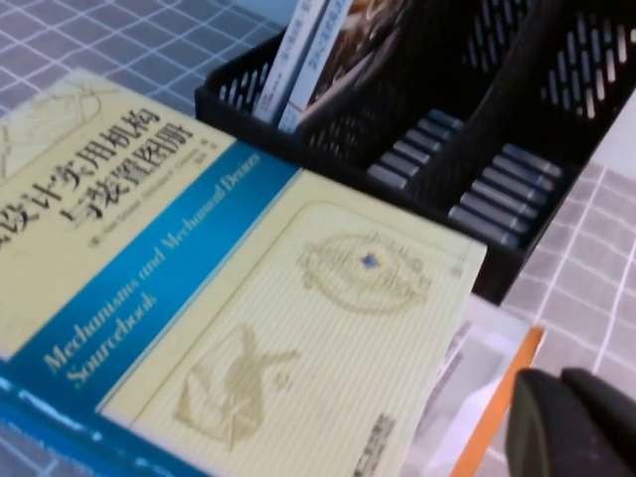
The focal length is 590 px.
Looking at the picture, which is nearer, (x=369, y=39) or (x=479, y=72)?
(x=369, y=39)

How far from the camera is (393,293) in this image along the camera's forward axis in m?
0.290

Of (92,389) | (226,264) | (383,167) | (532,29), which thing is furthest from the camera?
(383,167)

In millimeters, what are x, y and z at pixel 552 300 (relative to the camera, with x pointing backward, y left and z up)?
(-463, -184, -36)

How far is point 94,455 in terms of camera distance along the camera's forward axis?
22.3cm

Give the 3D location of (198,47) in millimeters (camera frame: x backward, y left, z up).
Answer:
(-636, 121, 220)

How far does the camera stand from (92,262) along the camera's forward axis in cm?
27.7

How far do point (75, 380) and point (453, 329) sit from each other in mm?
168

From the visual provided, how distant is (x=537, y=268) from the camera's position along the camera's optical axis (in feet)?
1.588

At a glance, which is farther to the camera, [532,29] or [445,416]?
[532,29]

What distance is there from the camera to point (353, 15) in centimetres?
37.7

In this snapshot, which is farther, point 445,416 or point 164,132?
point 164,132

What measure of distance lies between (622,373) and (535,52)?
25.0 cm

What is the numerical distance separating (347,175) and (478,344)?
0.139 m

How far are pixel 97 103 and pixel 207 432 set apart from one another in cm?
21.7

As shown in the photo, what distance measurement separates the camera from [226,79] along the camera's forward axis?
445mm

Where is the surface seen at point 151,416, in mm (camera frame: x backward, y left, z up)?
(-232, 62, -63)

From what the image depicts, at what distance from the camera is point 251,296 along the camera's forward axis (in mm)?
276

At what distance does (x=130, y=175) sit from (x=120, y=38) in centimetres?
37.2

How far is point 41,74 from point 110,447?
1.487ft

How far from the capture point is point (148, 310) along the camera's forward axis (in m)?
0.264

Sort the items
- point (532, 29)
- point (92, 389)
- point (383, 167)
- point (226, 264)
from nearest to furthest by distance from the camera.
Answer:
point (92, 389) < point (226, 264) < point (532, 29) < point (383, 167)

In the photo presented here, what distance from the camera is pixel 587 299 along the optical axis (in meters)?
0.470
